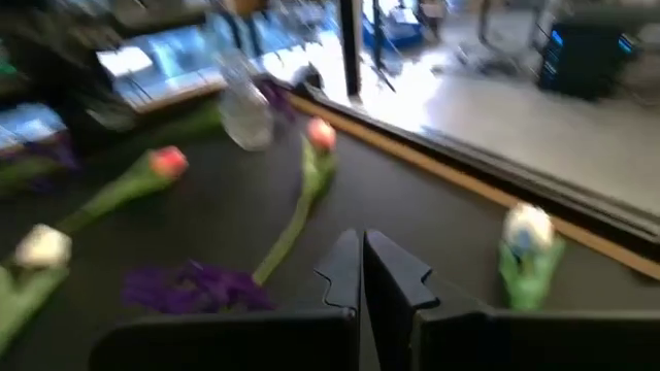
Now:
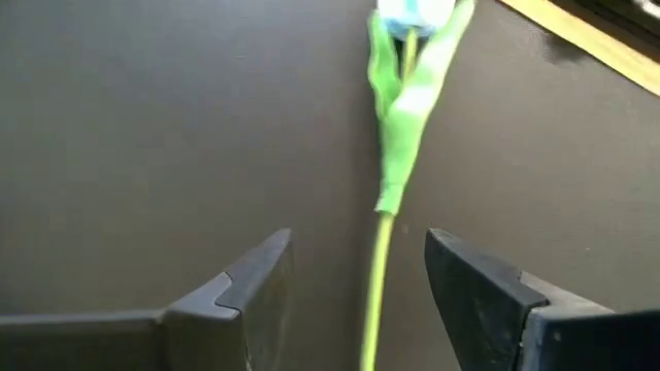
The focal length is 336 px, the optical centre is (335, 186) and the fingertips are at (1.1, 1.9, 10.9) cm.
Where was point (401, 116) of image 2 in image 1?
[522, 289]
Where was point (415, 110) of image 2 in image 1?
[530, 290]
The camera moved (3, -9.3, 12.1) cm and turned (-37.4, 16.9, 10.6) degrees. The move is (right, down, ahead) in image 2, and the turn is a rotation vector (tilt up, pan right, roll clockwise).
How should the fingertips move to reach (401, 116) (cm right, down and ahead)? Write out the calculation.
Same point in image 1: (522, 289)
Lens distortion: small
Corrected for the turn = (522, 289) rotated by (37.4, -16.9, -10.6) degrees = (405, 36)
Shift in y = 36 - 116 = -80 px
Pixels from centre = 36 - 186 = -150 px
Depth = (focal length * move down - pixels from centre * move ahead) / shift = (336 * (-9.3) - (-150) * 12.1) / (-80) = (-3124.8 - (-1815)) / (-80) = -1309.8 / (-80) = 16.4 cm
Right of the camera = (x - centre x) * depth / focal length = (401 - 335) * 16.4 / 336 = 3.2 cm
Down from the camera = (y - centre y) * depth / focal length = (116 - 186) * 16.4 / 336 = -3.4 cm
Offset = (right, down, depth) - fingertips = (3.2, -3.4, 16.4) - (1.1, 1.9, 10.9) = (2.1, -5.3, 5.5) cm
Would closing now pinch that exact spot? no
